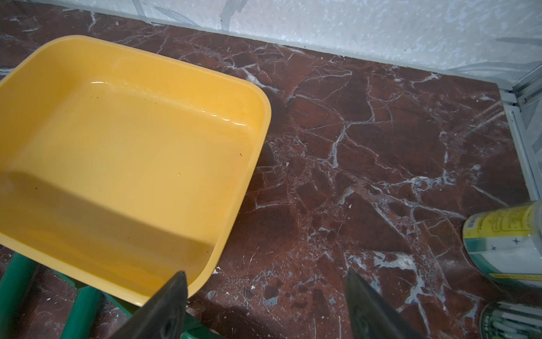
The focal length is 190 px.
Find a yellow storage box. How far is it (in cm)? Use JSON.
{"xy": [117, 147], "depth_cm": 29.0}
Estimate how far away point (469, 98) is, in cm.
33.4
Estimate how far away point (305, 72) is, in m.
0.355
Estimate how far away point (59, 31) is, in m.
0.397
